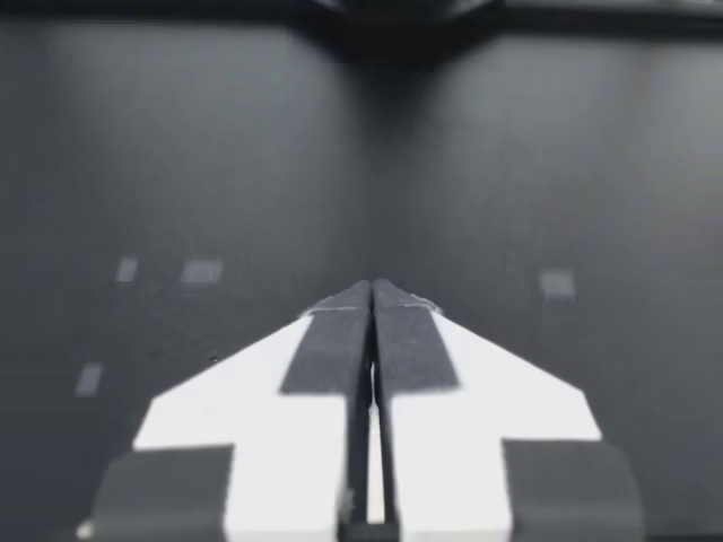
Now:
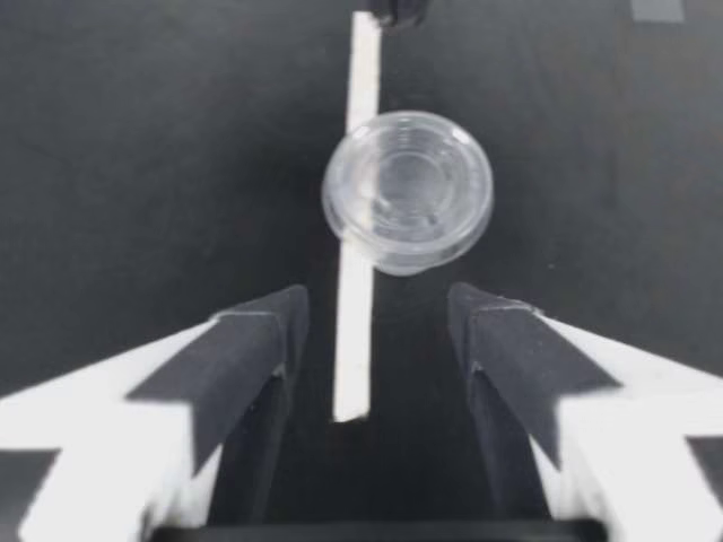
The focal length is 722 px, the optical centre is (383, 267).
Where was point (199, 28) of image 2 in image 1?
[285, 304]
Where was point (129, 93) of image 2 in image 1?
[244, 342]
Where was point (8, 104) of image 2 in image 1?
[173, 348]
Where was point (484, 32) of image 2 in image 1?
[453, 306]
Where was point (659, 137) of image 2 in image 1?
[559, 367]
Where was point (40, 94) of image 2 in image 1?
[192, 343]
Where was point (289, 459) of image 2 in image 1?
out of view
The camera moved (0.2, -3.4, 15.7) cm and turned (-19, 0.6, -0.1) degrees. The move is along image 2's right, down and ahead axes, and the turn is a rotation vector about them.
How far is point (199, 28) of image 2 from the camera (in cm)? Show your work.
Match in image 1: (285, 304)
Lens distortion: small
Corrected for the turn = (285, 304) rotated by (19, -0.6, 0.1) degrees = (273, 59)
Shift in x = 273 - 199 = 74 px
Pixels from centre = 273 - 383 = -110 px
Depth = (focal length · move right - pixels from centre · move ahead) / shift = (722 · 0.2 - (-110) · 15.7) / 74 = (144.4 - (-1727)) / 74 = 1871.4 / 74 = 25.3 cm
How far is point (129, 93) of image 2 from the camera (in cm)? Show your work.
Match in image 1: (244, 342)
Lens distortion: small
Corrected for the turn = (244, 342) rotated by (19, -0.6, 0.1) degrees = (233, 99)
Shift in x = 233 - 129 = 104 px
Pixels from centre = 233 - 383 = -150 px
Depth = (focal length · move right - pixels from centre · move ahead) / shift = (722 · 0.2 - (-150) · 15.7) / 104 = (144.4 - (-2355)) / 104 = 2499.4 / 104 = 24.0 cm
